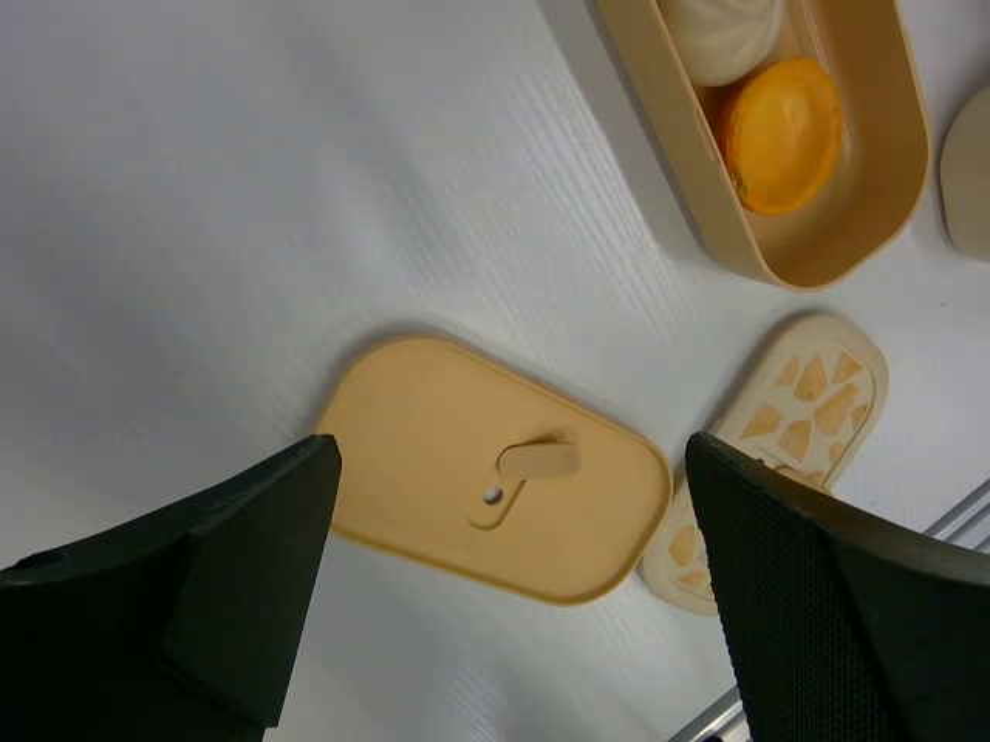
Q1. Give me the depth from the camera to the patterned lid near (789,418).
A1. Its depth is about 0.336 m.

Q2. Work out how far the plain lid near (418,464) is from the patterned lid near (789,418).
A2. About 0.208 m, straight-line.

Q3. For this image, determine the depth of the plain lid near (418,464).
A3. That's 0.274 m.

